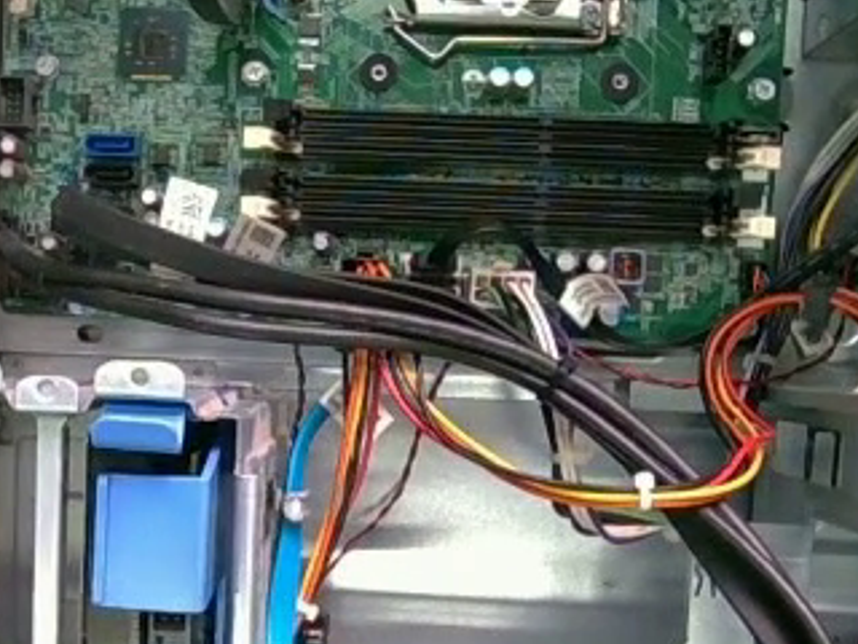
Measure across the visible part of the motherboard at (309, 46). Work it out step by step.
Real span ≈ 24.4 cm
Edges: (5, 36), (782, 62)
Apparent span = √((782 − 5)² + (62 − 36)²) = 777 px
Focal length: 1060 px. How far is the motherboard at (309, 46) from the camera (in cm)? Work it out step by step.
Depth = focal length × real span / apparent span = 1060 × 24.4 / 777 = 33.3 cm
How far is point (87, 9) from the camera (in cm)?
33.4
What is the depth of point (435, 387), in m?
0.350
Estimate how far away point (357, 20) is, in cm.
33.1
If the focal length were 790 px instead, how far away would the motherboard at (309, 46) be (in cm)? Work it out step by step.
Depth = focal length × real span / apparent span = 790 × 24.4 / 777 = 24.8 cm
